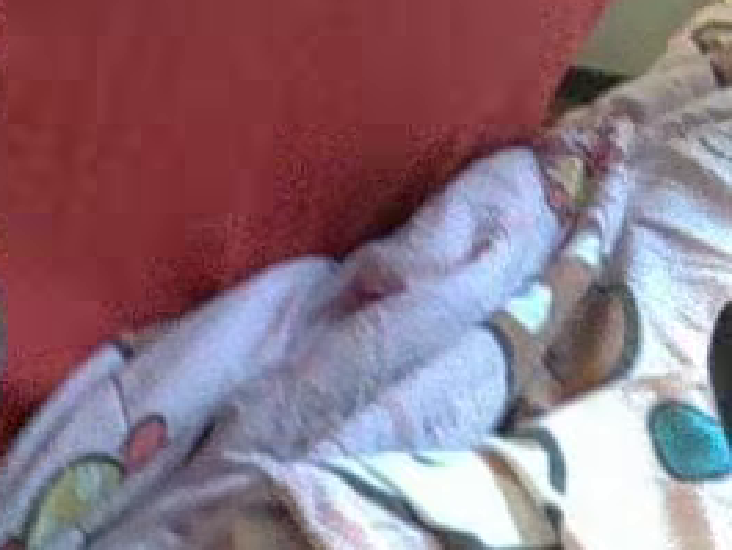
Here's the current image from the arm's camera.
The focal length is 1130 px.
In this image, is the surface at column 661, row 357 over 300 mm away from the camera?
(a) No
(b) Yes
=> (b)
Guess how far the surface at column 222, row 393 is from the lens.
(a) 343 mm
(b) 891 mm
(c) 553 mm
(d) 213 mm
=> (c)
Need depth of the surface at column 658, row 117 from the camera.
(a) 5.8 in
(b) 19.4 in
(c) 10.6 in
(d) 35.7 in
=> (d)
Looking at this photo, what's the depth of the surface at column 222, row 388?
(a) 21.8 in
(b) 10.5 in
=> (a)
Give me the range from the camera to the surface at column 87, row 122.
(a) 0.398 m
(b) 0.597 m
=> (a)
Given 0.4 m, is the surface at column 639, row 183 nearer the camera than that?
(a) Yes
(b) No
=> (b)
